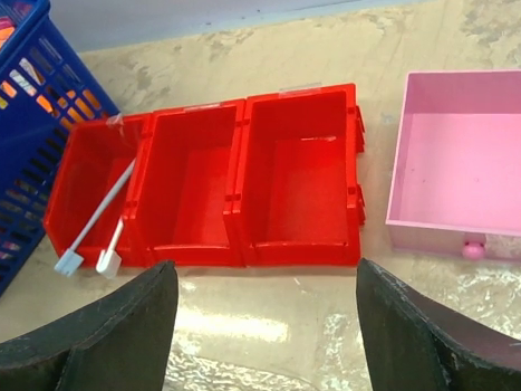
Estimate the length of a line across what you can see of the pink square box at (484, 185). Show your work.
Real size ~ 18.2 cm
Edge pixels: (482, 72), (486, 259)
Size in pixels = sqrt((486 - 482)**2 + (259 - 72)**2) = 187 px
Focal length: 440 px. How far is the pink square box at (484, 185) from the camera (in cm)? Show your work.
Depth = focal length * real size / size in pixels = 440 * 18.2 / 187 = 42.8 cm
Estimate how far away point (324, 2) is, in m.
0.626
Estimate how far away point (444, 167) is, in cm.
45.9
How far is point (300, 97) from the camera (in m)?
0.466
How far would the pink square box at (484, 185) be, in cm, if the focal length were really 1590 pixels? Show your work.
Depth = focal length * real size / size in pixels = 1590 * 18.2 / 187 = 154.7 cm
